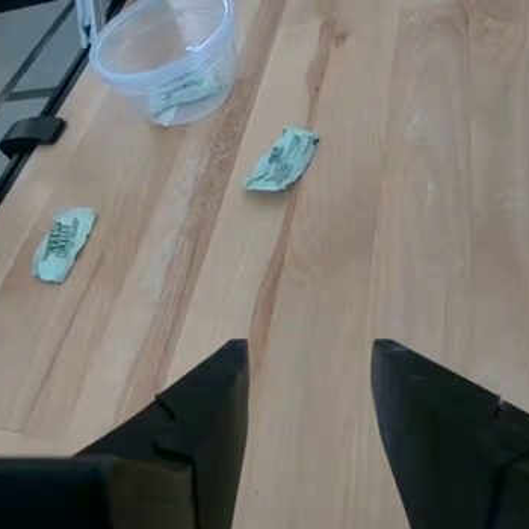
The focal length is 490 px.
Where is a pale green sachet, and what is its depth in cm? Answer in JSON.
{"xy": [58, 250], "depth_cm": 31.1}
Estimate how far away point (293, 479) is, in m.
0.200
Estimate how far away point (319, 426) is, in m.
0.209
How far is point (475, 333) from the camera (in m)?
0.212
